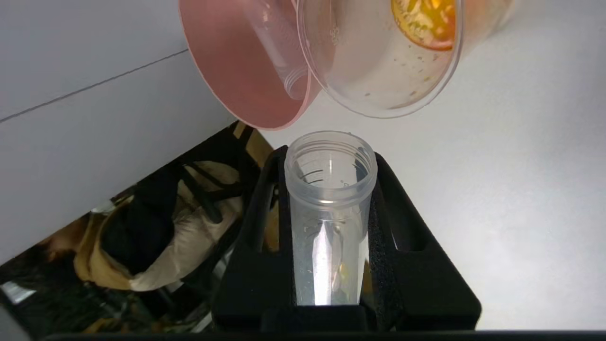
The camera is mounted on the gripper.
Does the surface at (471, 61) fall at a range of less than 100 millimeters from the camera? no
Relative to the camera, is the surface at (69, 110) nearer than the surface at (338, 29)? no
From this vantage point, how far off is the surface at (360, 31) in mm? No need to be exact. 254
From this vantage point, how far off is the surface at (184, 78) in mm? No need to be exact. 503
